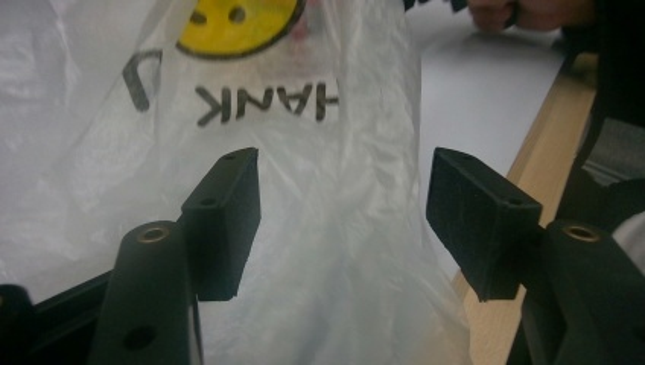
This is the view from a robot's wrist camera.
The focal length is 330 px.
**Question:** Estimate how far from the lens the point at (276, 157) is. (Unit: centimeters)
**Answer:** Roughly 20.9 cm from the viewpoint.

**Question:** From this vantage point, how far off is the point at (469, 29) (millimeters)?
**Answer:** It's 374 mm away.

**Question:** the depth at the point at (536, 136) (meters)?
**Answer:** The depth is 0.243 m.

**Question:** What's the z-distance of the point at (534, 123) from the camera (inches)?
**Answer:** Depth: 10.0 in.

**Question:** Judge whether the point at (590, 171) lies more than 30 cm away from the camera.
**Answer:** No

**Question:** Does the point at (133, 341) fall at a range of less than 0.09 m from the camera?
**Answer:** Yes

